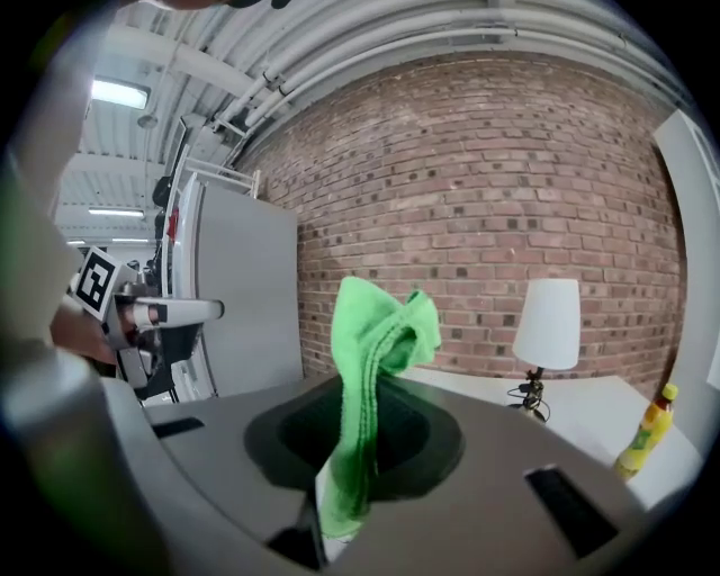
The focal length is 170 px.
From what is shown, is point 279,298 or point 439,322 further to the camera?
point 279,298

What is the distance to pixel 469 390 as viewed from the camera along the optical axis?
1.578 feet

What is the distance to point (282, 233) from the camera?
800 millimetres

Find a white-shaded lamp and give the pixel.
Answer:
(549,322)

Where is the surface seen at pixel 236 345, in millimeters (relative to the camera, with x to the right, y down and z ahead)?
(-530, 241, 600)

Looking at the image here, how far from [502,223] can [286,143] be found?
5.053 ft

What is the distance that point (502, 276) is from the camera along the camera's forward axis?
518 millimetres

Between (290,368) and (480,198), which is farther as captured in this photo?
(290,368)

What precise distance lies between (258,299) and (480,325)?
36.75 inches

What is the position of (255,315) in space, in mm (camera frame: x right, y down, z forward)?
(-480, 121, 687)

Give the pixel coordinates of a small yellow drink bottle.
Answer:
(644, 434)

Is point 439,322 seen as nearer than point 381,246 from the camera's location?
Yes

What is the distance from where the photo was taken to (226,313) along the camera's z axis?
566 millimetres

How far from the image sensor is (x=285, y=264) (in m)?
0.83

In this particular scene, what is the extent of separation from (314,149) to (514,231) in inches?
46.72

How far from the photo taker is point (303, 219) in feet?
3.12

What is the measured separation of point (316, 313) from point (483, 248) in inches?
33.80

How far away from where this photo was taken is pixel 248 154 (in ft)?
4.45

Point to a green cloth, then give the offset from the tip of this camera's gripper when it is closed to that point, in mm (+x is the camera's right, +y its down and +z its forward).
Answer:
(379,335), offset (17, -25, -7)

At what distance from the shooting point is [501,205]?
0.50m
